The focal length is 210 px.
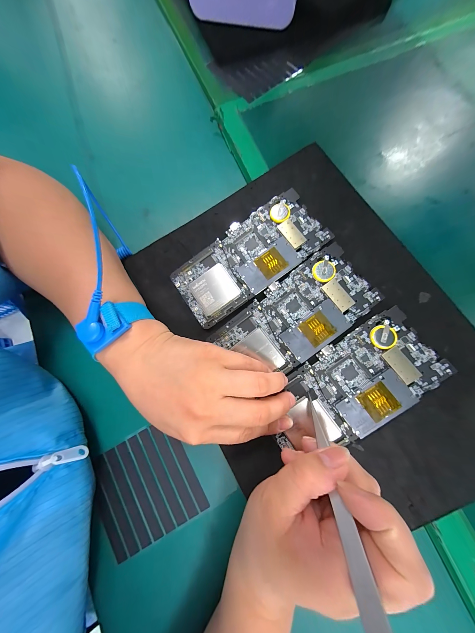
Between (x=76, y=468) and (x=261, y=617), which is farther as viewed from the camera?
(x=76, y=468)

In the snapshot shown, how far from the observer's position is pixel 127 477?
207 mm

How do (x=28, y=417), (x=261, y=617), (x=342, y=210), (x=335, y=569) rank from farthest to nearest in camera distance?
(x=342, y=210) > (x=28, y=417) > (x=261, y=617) > (x=335, y=569)

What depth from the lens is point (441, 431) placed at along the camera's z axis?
0.570 feet

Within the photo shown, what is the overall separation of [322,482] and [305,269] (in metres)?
0.163

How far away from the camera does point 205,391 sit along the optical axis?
14.7 centimetres

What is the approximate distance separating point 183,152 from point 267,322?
2.030ft

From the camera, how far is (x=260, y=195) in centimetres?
22.3

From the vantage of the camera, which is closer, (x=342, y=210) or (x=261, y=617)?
(x=261, y=617)

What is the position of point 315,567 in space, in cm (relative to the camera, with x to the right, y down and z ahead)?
(4.0, 12.8, 10.8)

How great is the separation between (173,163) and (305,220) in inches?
24.97

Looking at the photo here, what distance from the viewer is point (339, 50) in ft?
0.880

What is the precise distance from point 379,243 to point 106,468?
34.5 centimetres

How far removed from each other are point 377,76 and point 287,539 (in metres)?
0.546

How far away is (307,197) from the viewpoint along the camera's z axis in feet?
0.707

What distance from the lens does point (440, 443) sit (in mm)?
172

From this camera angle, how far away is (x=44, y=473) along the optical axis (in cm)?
14.7

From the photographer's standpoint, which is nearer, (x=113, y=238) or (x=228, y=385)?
(x=228, y=385)

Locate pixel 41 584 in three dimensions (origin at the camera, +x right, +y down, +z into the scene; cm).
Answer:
(-12.9, 17.7, 14.0)

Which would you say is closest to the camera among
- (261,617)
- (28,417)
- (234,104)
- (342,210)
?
(261,617)

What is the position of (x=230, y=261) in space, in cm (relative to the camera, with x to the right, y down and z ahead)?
(-0.7, -5.7, 21.9)

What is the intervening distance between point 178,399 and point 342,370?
5.58 inches

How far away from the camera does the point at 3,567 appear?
130 mm
